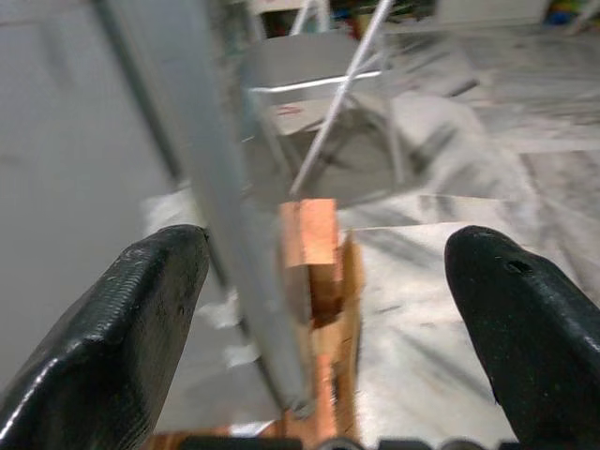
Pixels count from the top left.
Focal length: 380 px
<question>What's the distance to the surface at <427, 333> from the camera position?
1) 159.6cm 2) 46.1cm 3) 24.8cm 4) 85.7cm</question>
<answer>4</answer>
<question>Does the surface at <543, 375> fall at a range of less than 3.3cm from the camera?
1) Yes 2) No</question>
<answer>2</answer>
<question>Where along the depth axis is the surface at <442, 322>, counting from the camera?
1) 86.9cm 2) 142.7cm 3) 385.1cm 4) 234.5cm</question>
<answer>1</answer>
